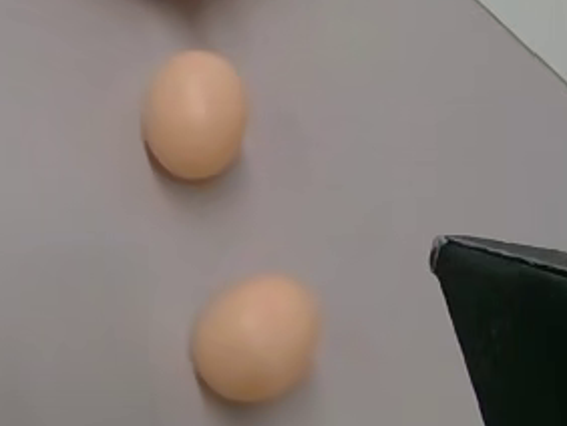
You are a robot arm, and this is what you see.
Which sits closer to the camera, point <204, 242> or point <461, 322>, in this frame? Tell me briefly. Answer: Closer: point <461, 322>
How far away does point <9, 115> sit from the point where this was shot? In centimeters, please. Tell me briefly. Answer: About 27.3 cm.
Please determine how far apart point <537, 260> and point <192, 187> are. In centimeters, please. Tell me briefly. Answer: Around 21.9 cm, point to point.
